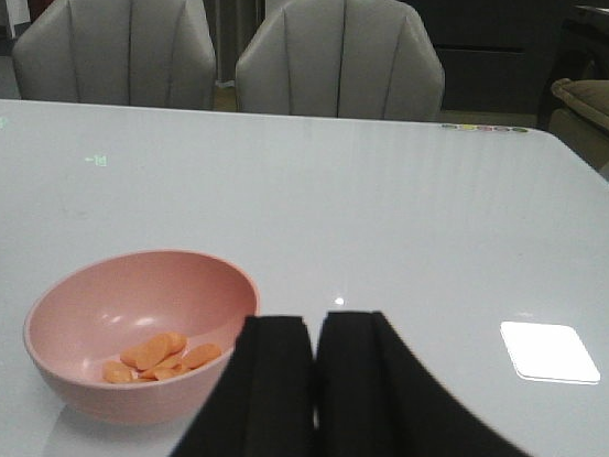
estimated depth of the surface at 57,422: 32.5 cm
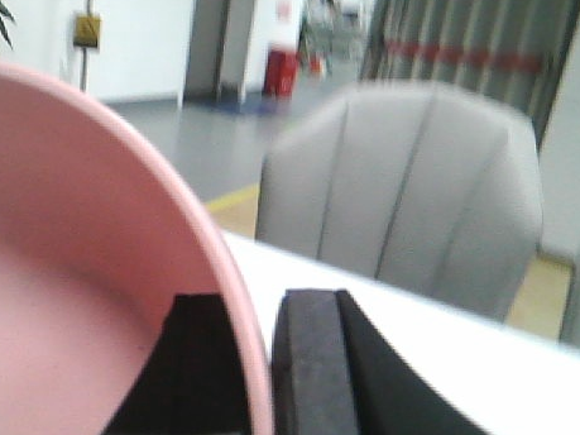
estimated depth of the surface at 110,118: 10.3 cm
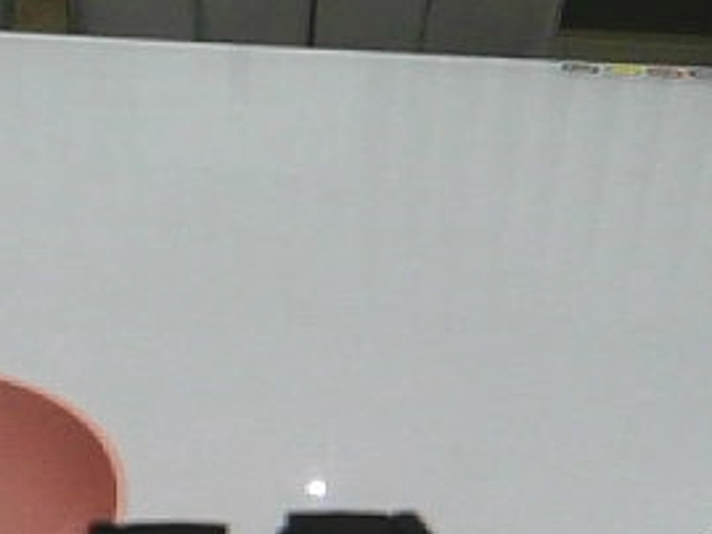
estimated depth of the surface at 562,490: 45.6 cm
